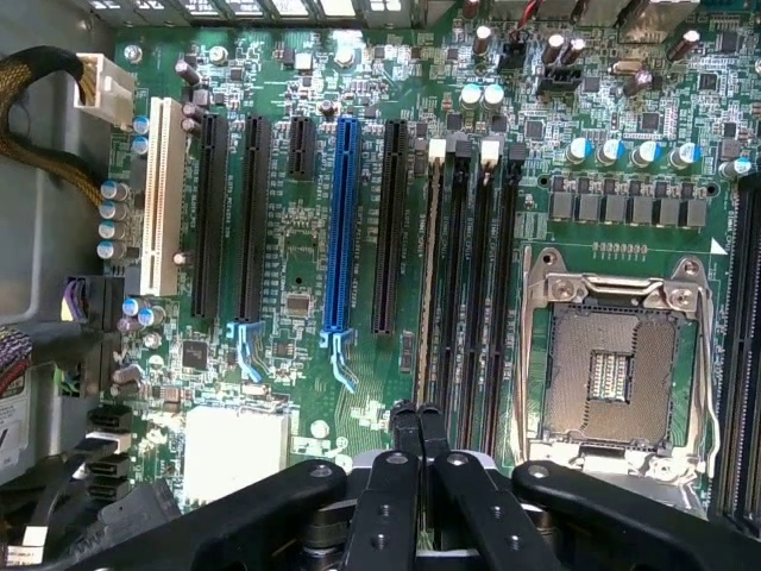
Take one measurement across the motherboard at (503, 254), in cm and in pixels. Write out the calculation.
True size ≈ 27.1 cm
Edge pixels: (99, 251), (733, 256)
Apparent size = √((733 − 99)² + (256 − 251)²) = 634 px
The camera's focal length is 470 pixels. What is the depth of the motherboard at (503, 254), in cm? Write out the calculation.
Depth = focal length × true size / apparent size = 470 × 27.1 / 634 = 20.1 cm
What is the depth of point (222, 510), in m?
0.086
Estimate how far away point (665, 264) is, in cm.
19.1
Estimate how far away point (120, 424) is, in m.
0.215
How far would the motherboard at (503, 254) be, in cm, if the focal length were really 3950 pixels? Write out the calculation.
Depth = focal length × true size / apparent size = 3950 × 27.1 / 634 = 168.8 cm
